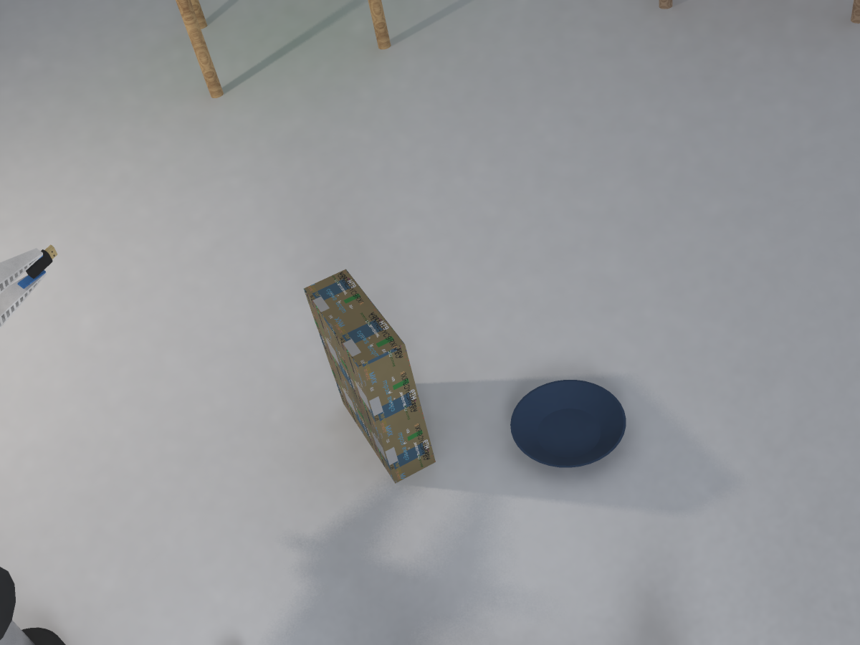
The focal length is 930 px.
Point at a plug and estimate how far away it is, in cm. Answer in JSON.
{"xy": [42, 261], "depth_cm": 105.7}
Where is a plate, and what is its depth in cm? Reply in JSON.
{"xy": [567, 423], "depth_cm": 117.9}
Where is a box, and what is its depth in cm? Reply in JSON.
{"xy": [372, 374], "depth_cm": 103.5}
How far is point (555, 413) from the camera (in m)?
1.194
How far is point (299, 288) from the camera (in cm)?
147.6
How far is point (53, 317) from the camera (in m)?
1.530
